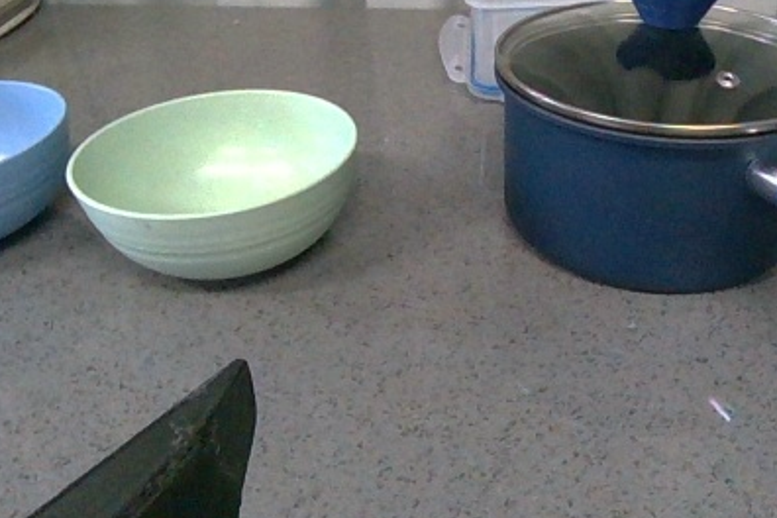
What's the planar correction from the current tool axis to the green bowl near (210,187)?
17 cm left, 14 cm down

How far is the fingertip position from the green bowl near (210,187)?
37 cm

